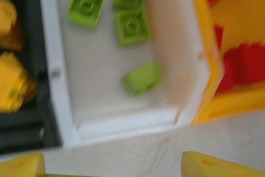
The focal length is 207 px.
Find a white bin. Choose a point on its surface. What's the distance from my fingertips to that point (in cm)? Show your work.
Where the fingertips would meet: at (112, 163), depth ≈ 9.3 cm
White bin: at (118, 124), depth ≈ 18.1 cm
Forward = object depth − fingertip depth = 18.1 − 9.3 = 8.8 cm
Right of the fingertips ≈ 0.6 cm
Down from the fingertips ≈ -0.1 cm
Straight-line distance = √(forward² + right² + down²) = √(8.8² + 0.6² + (-0.1)²) = 8.8 cm
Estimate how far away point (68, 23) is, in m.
0.23
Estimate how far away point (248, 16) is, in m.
0.25
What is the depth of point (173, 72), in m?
0.20
